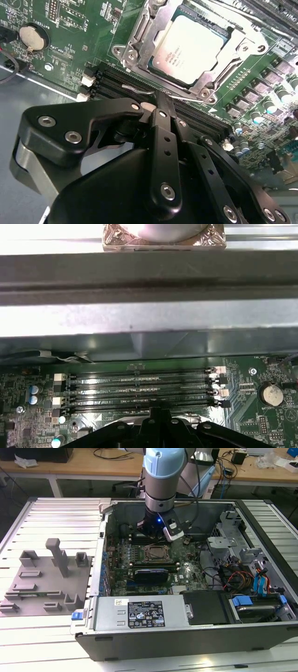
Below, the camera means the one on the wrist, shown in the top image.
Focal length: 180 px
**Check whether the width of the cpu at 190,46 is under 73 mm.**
Yes

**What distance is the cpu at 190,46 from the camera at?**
13 cm.

